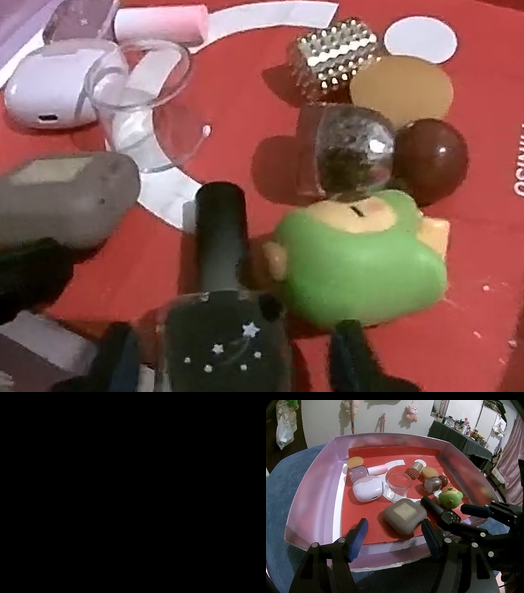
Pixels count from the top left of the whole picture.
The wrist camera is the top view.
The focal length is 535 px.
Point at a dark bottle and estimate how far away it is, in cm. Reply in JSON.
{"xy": [227, 362], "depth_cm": 12.5}
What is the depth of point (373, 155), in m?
0.156
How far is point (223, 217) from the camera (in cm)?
15.7
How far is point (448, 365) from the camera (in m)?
0.135
